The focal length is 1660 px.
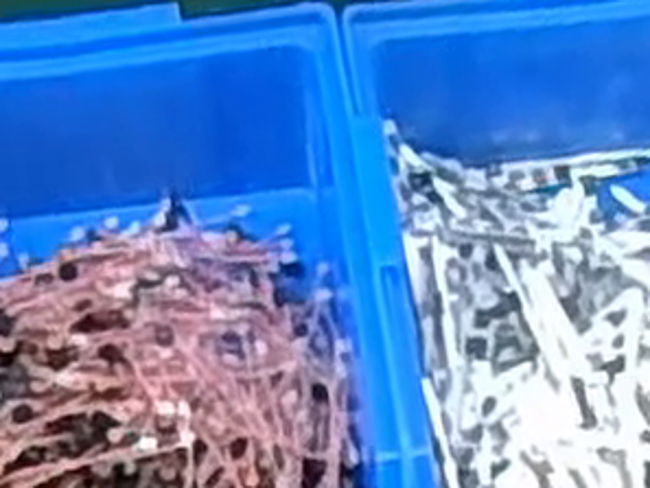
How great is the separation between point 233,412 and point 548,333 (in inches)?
2.81

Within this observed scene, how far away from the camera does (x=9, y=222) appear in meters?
0.42

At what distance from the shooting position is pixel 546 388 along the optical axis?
0.36 metres

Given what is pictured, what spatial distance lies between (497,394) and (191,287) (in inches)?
3.12

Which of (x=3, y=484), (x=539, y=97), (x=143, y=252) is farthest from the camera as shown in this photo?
(x=539, y=97)

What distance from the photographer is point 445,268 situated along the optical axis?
0.38m

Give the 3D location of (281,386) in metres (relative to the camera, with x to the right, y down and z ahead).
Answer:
(-0.010, 0.032, 0.374)

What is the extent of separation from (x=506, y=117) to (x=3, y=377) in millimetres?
150

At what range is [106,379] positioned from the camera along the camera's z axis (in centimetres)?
36.2

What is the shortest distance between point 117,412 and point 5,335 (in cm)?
3.2

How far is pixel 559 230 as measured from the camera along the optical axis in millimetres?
413

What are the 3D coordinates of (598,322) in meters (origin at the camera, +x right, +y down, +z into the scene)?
(0.060, 0.017, 0.366)

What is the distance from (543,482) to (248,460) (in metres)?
0.06

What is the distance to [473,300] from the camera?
1.227 ft

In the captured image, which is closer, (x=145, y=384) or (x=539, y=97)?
(x=145, y=384)

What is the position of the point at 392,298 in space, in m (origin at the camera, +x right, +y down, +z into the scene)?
(0.014, 0.011, 0.340)

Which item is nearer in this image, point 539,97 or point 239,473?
point 239,473

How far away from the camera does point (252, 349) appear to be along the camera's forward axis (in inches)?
15.03

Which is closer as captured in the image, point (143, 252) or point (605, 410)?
point (605, 410)

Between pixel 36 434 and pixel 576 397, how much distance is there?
11.6cm

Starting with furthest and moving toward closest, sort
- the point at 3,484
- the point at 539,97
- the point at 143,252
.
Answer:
the point at 539,97
the point at 143,252
the point at 3,484

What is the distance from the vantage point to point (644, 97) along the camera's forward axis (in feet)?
1.44

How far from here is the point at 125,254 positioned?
391 millimetres
